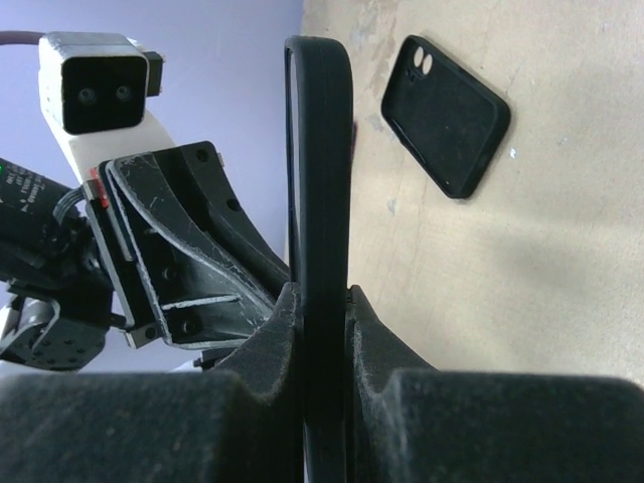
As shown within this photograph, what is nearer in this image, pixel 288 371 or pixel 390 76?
pixel 288 371

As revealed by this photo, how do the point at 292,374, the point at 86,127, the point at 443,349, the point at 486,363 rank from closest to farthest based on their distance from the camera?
the point at 292,374 → the point at 86,127 → the point at 486,363 → the point at 443,349

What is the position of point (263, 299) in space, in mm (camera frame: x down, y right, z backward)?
(26, -26, -193)

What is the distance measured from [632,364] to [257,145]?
0.621 m

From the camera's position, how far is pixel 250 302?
0.199 m

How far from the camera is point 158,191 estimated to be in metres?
0.210

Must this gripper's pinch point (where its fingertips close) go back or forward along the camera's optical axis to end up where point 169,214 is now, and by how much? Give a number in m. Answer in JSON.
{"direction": "forward", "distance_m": 0.057}

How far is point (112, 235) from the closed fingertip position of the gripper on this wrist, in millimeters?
130

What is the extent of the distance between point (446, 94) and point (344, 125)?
0.271 m

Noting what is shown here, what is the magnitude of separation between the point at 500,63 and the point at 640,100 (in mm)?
104

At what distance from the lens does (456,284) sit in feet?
1.064

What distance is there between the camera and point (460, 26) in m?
0.325

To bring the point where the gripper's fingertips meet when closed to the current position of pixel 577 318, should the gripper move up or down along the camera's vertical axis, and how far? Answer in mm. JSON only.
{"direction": "down", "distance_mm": 24}

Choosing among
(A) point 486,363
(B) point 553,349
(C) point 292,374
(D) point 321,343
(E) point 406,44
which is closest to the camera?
(C) point 292,374

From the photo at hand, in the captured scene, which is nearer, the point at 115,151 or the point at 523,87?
the point at 115,151

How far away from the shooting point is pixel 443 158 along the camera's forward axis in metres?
0.334

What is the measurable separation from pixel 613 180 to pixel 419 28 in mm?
231

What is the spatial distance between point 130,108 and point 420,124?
22.8cm

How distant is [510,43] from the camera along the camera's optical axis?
277 mm

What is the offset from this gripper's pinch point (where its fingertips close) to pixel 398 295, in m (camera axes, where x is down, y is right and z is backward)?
(0.032, 0.069, -0.249)

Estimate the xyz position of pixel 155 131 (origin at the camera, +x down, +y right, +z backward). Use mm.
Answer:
(-63, -95, -251)

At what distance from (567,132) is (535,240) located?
6.3 centimetres

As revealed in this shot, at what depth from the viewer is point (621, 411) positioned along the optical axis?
3.2 centimetres

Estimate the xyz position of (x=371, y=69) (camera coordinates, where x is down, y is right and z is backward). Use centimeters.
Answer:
(-17.9, 5.2, -45.7)

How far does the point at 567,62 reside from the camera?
239 millimetres

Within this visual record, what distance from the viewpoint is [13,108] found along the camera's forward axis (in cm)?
60.4

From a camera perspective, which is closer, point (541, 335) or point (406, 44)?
point (541, 335)
